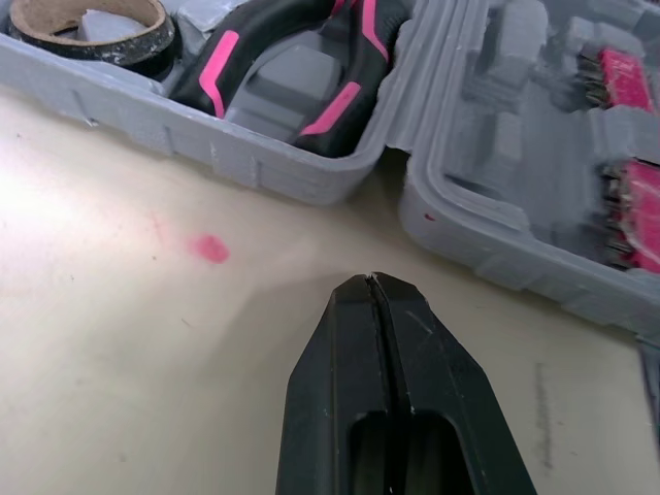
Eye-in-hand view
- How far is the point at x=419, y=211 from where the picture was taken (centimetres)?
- About 10.0 centimetres from the camera.
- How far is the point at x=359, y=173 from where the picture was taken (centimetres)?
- About 9.9 centimetres from the camera.
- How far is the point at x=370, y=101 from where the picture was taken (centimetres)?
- About 11.7 centimetres from the camera.
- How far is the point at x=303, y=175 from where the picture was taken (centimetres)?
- About 9.8 centimetres from the camera.
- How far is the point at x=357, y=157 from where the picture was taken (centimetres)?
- About 9.8 centimetres from the camera.
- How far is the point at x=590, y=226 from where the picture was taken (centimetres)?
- About 12.2 centimetres from the camera.
